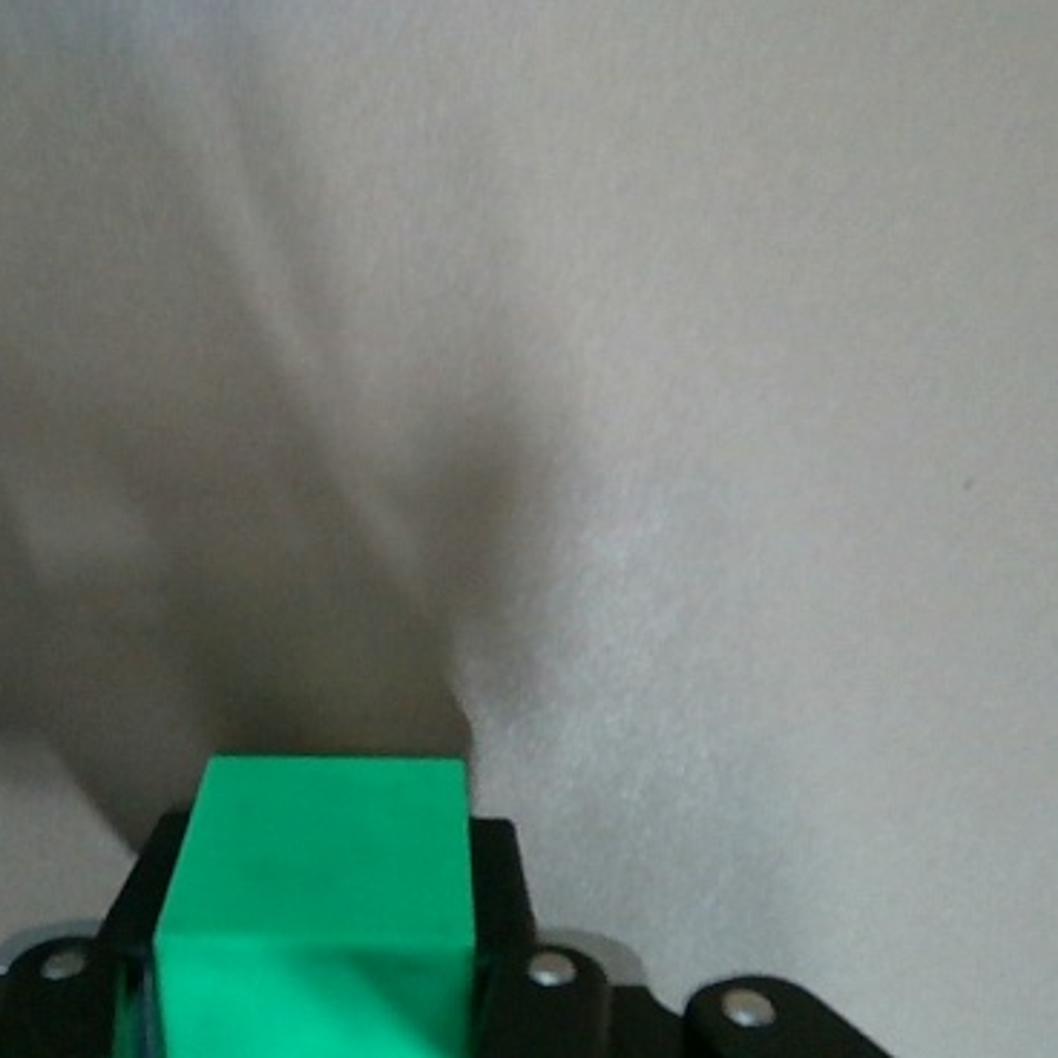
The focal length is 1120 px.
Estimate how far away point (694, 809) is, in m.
0.166
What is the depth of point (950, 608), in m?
0.160
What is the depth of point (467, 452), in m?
0.149
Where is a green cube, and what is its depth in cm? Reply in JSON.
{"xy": [317, 996], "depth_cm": 11.9}
